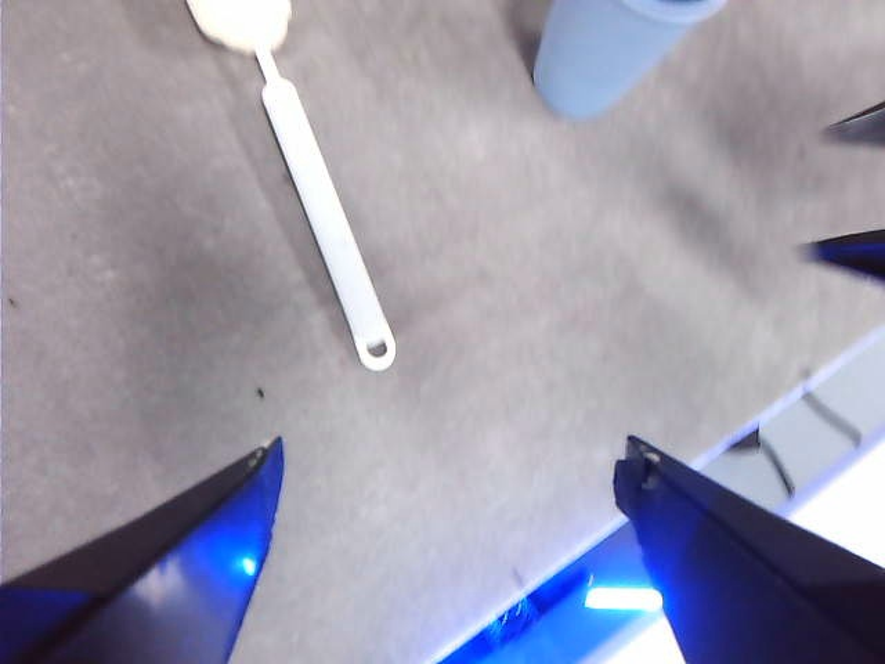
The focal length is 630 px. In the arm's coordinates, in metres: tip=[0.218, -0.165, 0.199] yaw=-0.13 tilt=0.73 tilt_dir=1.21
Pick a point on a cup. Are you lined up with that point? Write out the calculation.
Cup: pixel (602, 57)
Where the gripper would land, going straight down: (379, 518)
Error right in the image: about 0.110 m
Error up in the image: about 0.240 m
Image right, in the arm's axes = (cos(yaw), sin(yaw)) = (cos(-0.13), sin(-0.13)) = (0.992, -0.130)
Image up, in the arm's axes = (-sin(yaw), cos(yaw)) = (0.130, 0.992)
Move = error right * image right + error up * image up = 0.110 * (0.992, -0.130) + 0.240 * (0.130, 0.992) = (0.140, 0.224) m
Goal = tip + move = (0.218, -0.165) + (0.140, 0.224) = (0.358, 0.059) m
Distance to move = sqrt(0.140^2 + 0.224^2) = 0.264 m
Lined up (within 0.02 m)? 0.264 >= 0.02, so no
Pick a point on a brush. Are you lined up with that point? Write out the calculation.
Brush: pixel (325, 223)
Where the gripper would land, going straight down: (379, 518)
Error right in the image: about -0.034 m
Error up in the image: about 0.147 m
Image right, in the arm's axes = (cos(yaw), sin(yaw)) = (cos(-0.13), sin(-0.13)) = (0.992, -0.130)
Image up, in the arm's axes = (-sin(yaw), cos(yaw)) = (0.130, 0.992)
Move = error right * image right + error up * image up = -0.034 * (0.992, -0.130) + 0.147 * (0.130, 0.992) = (-0.015, 0.150) m
Goal = tip + move = (0.218, -0.165) + (-0.015, 0.150) = (0.203, -0.015) m
Distance to move = sqrt((-0.015)^2 + 0.150^2) = 0.151 m
Lined up (within 0.02 m)? 0.151 >= 0.02, so no
